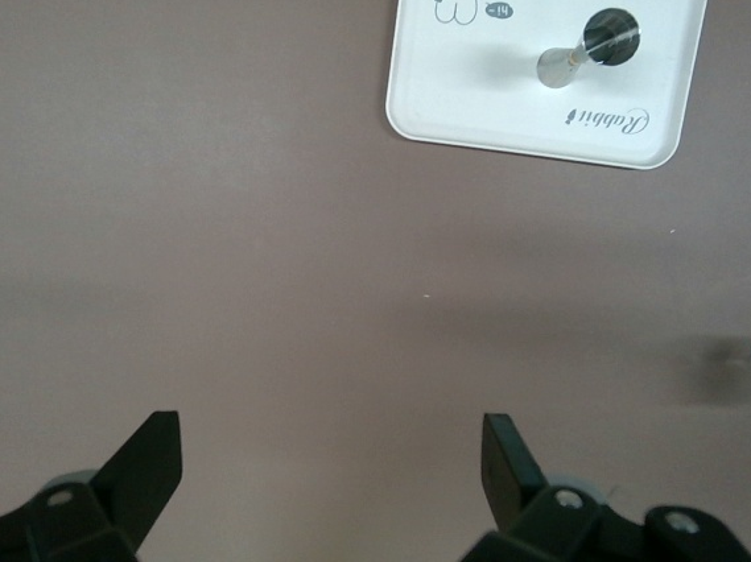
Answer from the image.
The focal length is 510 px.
> Checking alignment with the jigger: does the arm go left or right?
Right
> In the gripper's frame of reference, is the jigger up or down from the jaws' axis, and how much (centimeters)?
Up: 20.9 centimeters
> After a 10 centimeters push forward along its pointing axis, is the end effector still shy of the jigger?
Yes
